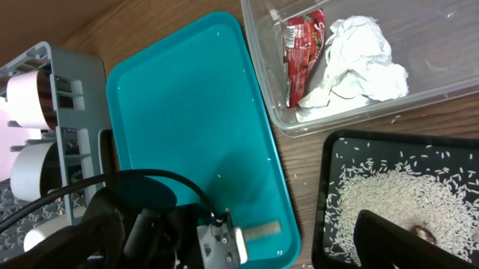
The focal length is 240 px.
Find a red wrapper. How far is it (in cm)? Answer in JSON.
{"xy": [304, 27], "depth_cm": 33.1}
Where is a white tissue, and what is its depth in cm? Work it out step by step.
Pixel: (363, 74)
Edges: (345, 19), (354, 97)
Span in pixels = √((354 − 345)² + (97 − 19)²) = 79 px
Actual span ≈ 9.6 cm
Depth = focal length × actual span / span in pixels = 240 × 9.6 / 79 = 29.2 cm
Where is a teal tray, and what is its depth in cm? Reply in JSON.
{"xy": [191, 130], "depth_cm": 42.1}
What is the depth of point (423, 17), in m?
0.295
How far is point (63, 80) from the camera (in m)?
0.439
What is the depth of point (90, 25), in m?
0.541
